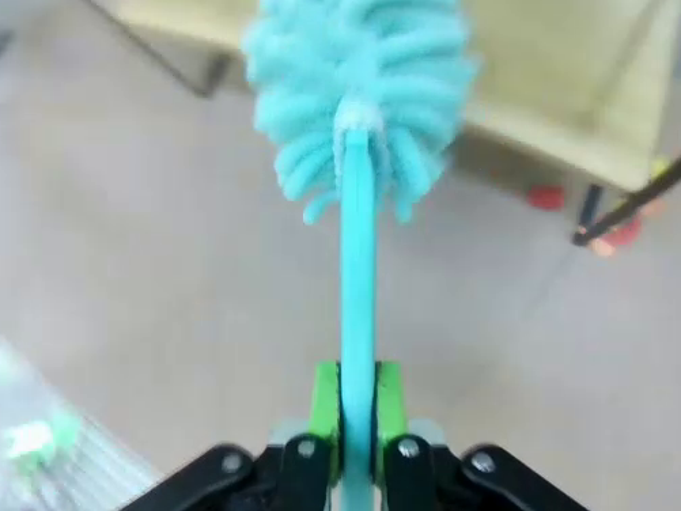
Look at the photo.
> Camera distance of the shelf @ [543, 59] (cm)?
Close to 24.6 cm.
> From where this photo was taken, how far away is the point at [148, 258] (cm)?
51.9 cm.
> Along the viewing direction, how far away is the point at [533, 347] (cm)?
It's 38.4 cm away.
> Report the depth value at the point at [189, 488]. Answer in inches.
The point at [189, 488] sits about 3.4 in away.
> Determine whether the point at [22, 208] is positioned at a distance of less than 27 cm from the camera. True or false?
False
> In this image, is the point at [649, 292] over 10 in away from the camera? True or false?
True
